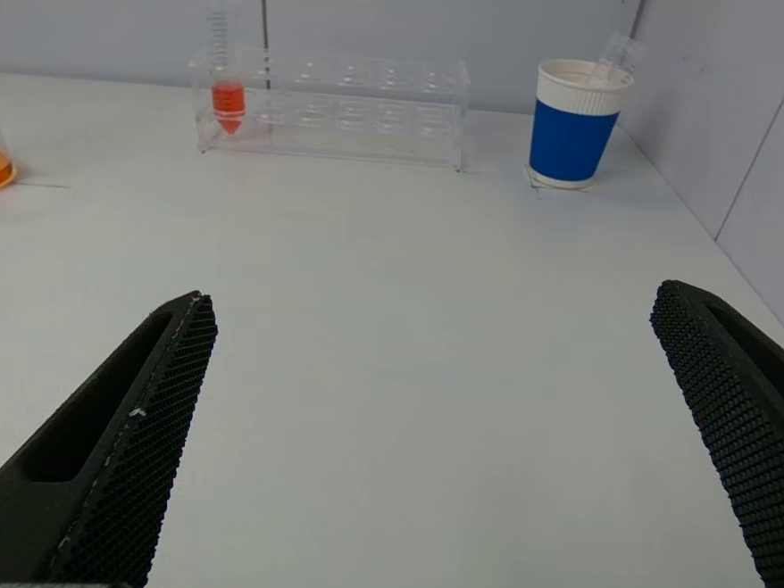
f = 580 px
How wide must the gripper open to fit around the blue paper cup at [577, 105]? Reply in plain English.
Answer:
Close to 63 millimeters.
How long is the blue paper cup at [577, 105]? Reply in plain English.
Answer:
That's around 110 millimeters.
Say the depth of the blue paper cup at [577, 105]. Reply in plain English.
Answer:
About 458 millimeters from the camera.
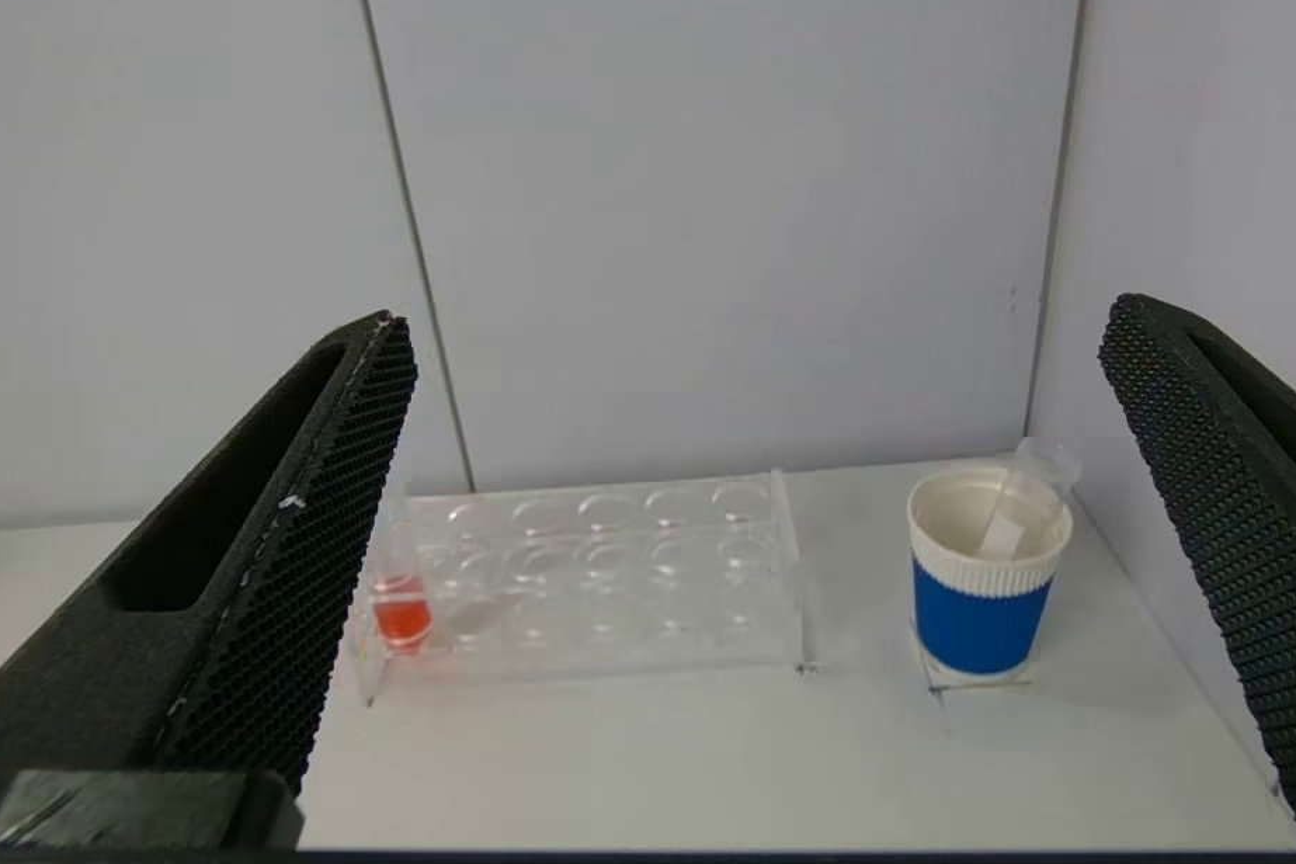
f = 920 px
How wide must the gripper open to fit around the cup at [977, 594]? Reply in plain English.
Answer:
Close to 65 millimeters.
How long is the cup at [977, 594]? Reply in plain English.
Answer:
That's around 105 millimeters.
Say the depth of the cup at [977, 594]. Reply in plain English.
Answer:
About 430 millimeters from the camera.
